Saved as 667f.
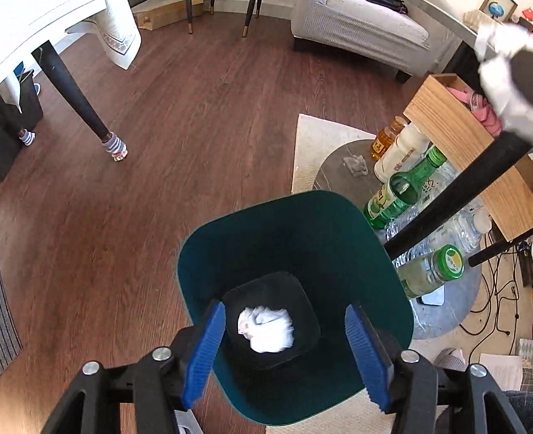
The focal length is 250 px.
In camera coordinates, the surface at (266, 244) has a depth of 15.4 inches.
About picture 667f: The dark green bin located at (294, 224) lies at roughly 13.8 inches from the camera.
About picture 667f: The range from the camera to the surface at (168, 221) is 22.2 inches.
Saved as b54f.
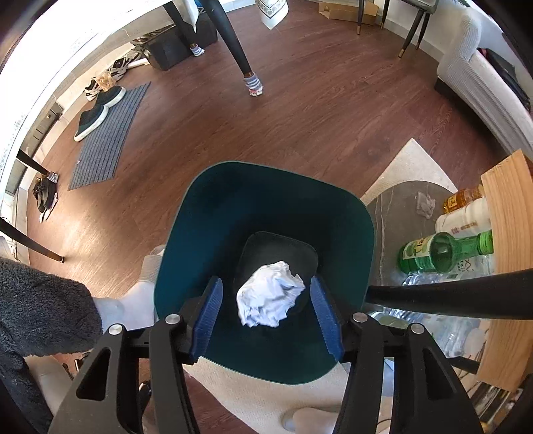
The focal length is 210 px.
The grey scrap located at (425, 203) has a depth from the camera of 13.6 inches.
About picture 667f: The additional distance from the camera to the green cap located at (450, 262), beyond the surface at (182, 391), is 8.2 inches.
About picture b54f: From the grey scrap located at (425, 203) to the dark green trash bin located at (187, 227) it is 18.1 inches.
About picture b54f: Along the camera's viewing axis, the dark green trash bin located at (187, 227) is 9.7 inches out.
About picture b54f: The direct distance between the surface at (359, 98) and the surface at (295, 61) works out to 12.8 inches.
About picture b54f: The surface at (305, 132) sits 22.2 inches from the camera.
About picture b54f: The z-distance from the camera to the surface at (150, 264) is 17.9 inches.
